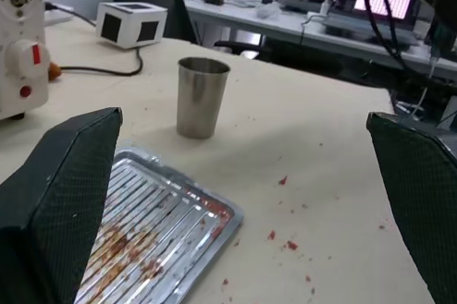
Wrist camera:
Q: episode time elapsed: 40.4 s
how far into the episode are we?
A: 40.4 s
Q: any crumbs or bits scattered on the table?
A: Yes, small reddish bits
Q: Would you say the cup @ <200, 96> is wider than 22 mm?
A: yep
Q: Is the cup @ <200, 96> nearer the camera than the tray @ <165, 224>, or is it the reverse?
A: tray
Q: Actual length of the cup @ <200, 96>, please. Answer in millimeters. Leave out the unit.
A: 99
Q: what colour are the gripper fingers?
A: The gripper fingers are black.
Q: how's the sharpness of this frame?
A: A bit soft and grainy
